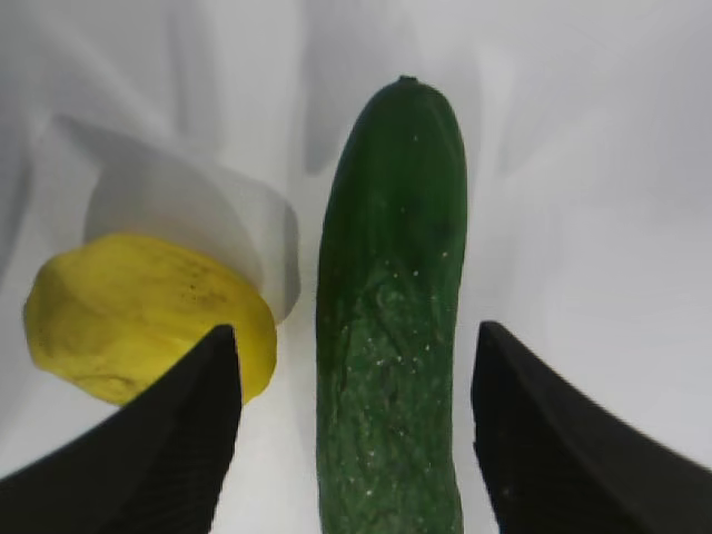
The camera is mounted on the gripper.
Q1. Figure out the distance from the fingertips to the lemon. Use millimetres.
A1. 77 mm

